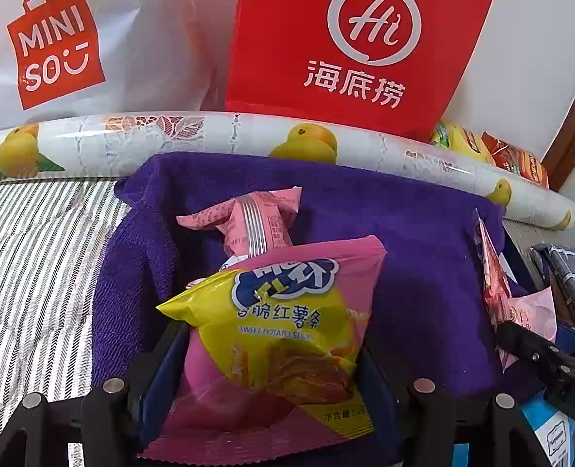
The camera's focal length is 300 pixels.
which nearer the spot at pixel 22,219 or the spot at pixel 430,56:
The spot at pixel 22,219.
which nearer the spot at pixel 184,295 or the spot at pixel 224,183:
The spot at pixel 184,295.
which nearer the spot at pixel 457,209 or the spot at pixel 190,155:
The spot at pixel 190,155.
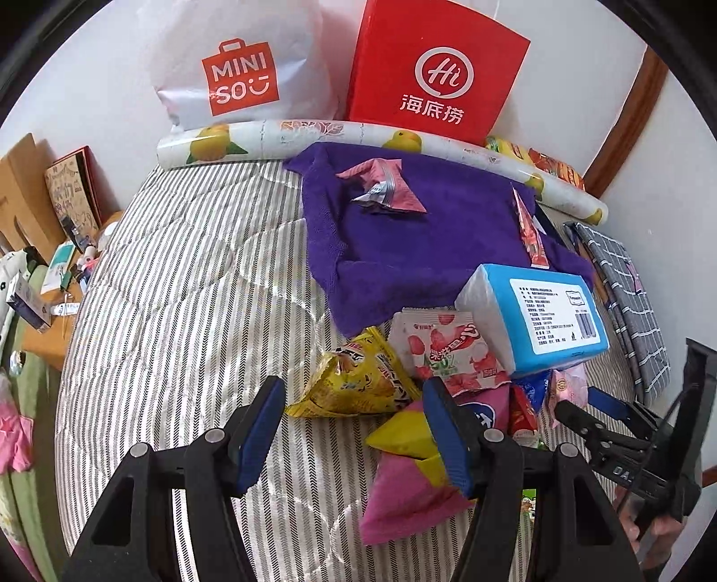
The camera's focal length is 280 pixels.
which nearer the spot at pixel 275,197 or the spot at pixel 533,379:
The spot at pixel 533,379.
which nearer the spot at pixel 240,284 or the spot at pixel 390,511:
The spot at pixel 390,511.
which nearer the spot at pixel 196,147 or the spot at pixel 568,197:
The spot at pixel 196,147.
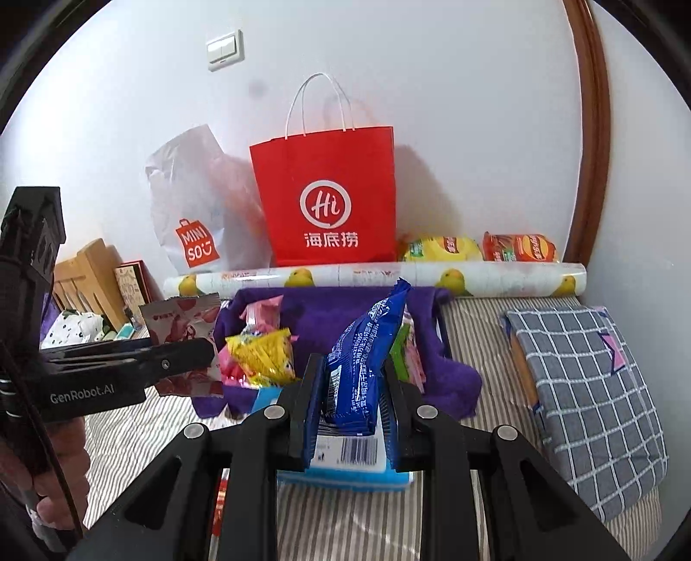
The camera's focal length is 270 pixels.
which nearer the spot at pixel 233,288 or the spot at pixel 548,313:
The spot at pixel 548,313.
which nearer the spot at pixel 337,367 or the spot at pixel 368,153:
The spot at pixel 337,367.
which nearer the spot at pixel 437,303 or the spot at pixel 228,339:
The spot at pixel 228,339.
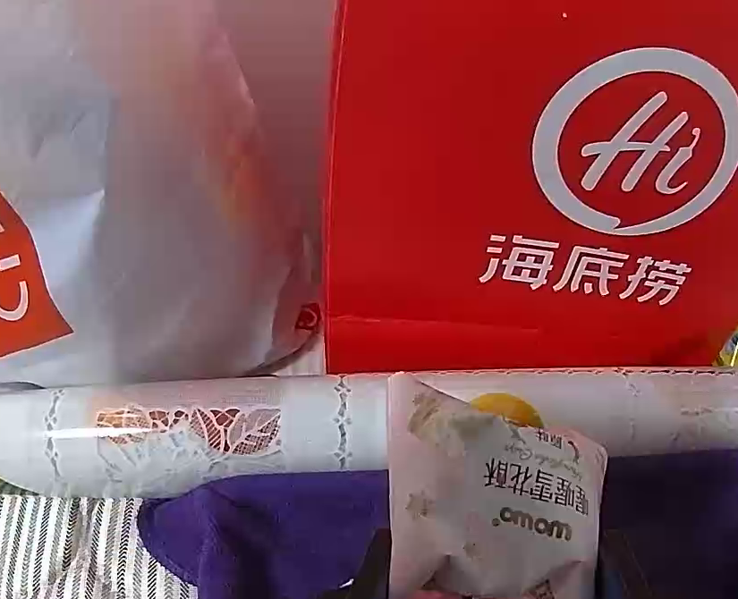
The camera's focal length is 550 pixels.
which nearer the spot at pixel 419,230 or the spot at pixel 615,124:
The spot at pixel 615,124.
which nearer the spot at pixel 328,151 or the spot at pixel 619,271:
The spot at pixel 328,151.
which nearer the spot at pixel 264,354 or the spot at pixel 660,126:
The spot at pixel 660,126.
